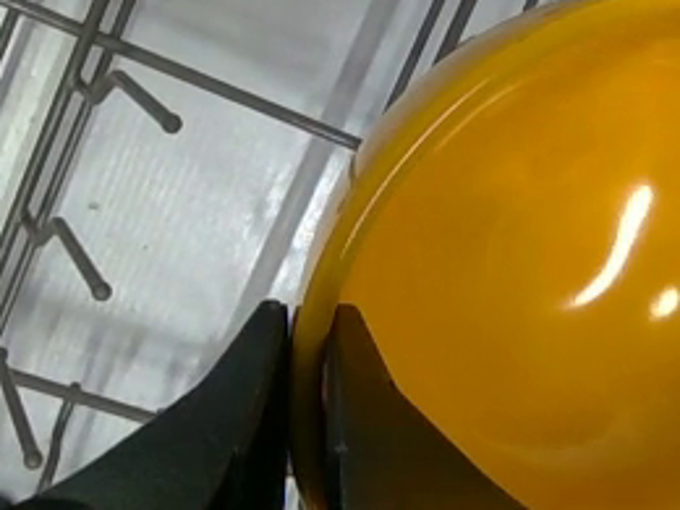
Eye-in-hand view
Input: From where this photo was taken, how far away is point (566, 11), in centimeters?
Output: 12.3 cm
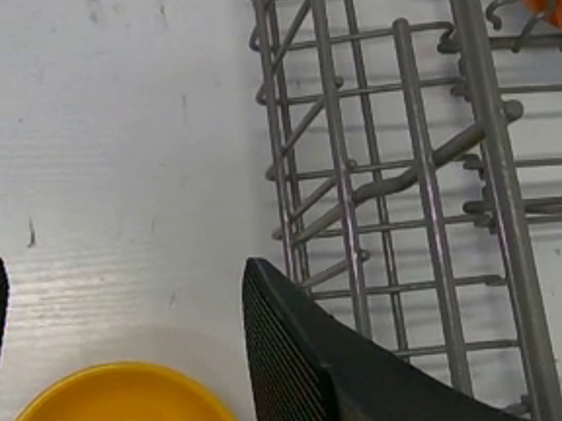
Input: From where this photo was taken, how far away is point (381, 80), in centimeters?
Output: 42.6 cm
